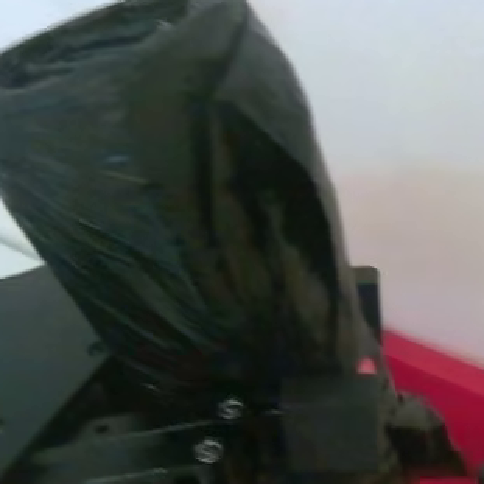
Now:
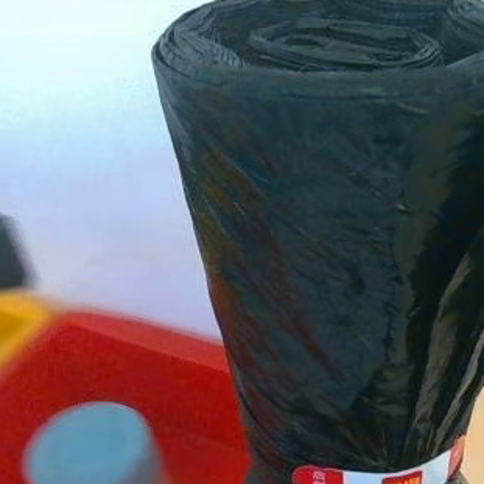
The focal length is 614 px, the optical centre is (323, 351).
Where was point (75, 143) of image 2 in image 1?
[359, 158]
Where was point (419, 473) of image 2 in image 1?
moved
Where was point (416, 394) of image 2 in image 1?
on the gripper
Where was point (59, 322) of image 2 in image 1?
hidden
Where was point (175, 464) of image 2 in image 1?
hidden
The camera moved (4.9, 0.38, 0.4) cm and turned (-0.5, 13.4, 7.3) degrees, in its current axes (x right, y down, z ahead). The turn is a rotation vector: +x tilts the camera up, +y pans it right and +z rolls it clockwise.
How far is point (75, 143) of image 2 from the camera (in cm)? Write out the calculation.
Match in image 1: (359, 158)
Lens distortion: small
Corrected for the turn = (359, 158) rotated by (0.5, -13.4, -7.3) degrees = (189, 155)
Parallax in x = 189 - 75 = 114 px
Pixels from centre = 189 - 323 = -134 px
Depth = (focal length * move right - pixels from centre * move ahead) / parallax = (614 * 4.9 - (-134) * 0.4) / 114 = (3008.6 - (-53.6)) / 114 = 3062.2 / 114 = 26.9 cm
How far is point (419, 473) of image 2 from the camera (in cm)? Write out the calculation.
Match in image 1: it moved, so can't triangulate
Depth: about 11.0 cm
